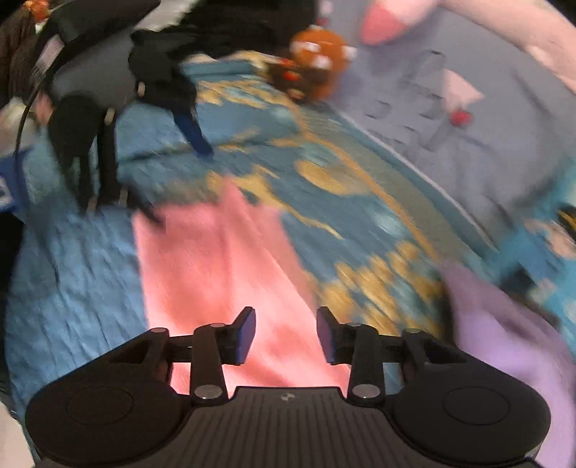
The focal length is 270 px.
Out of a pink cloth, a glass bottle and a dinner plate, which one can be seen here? cloth
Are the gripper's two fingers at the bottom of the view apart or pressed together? apart
which is deeper the surface at (103, 311) or the surface at (456, 169)
Use a full sentence. Between the surface at (103, 311) and the surface at (456, 169), the object deeper in the scene is the surface at (456, 169).
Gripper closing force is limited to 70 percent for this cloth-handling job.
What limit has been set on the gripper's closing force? 70 percent
Tell me how far into the scene the brown plush toy at pixel (317, 61) sits, measured from the camera. I need it in inches. Use a full sentence. As far as I can tell, the brown plush toy at pixel (317, 61) is 20.7 in from the camera.
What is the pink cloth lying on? a blue and yellow patterned bedspread
